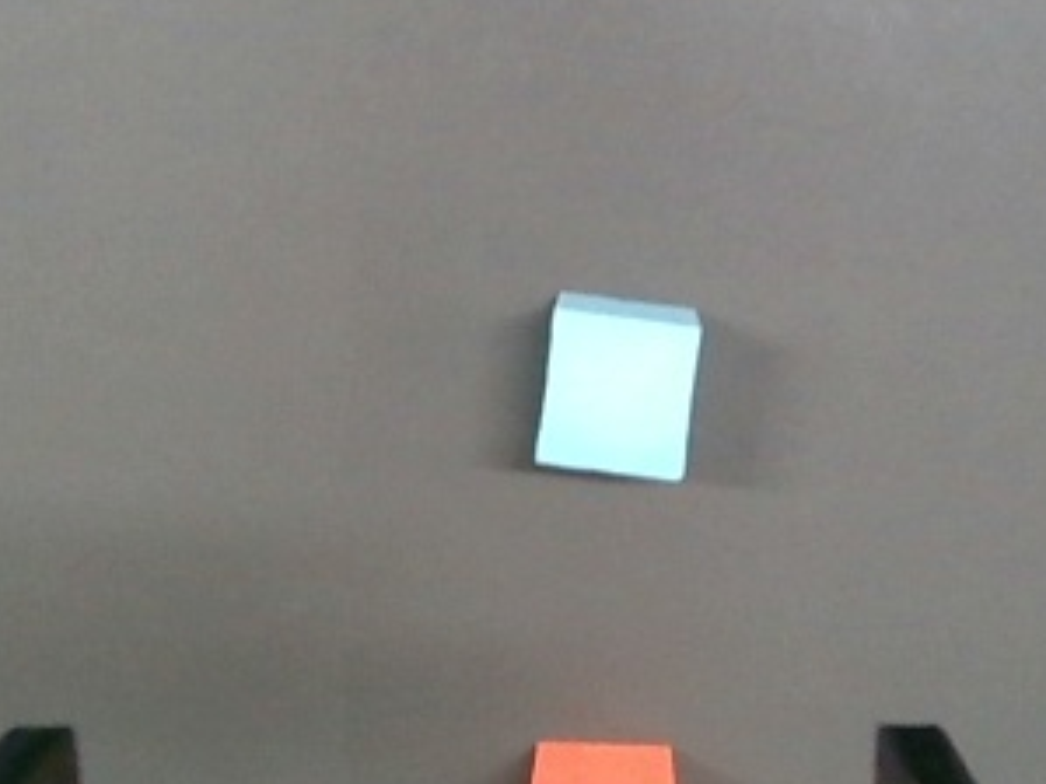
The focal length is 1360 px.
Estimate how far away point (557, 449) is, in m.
0.53
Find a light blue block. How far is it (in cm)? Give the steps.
Pixel: (620, 358)
Endpoints: (608, 474), (631, 301)
Size in the image = sqrt((631 - 608)^2 + (474 - 301)^2) = 175 px
True size ≈ 6.9 cm
Distance = focal length * true size / size in the image = 1360 * 6.9 / 175 = 53.6 cm
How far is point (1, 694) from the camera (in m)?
0.62
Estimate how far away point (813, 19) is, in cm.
57.3
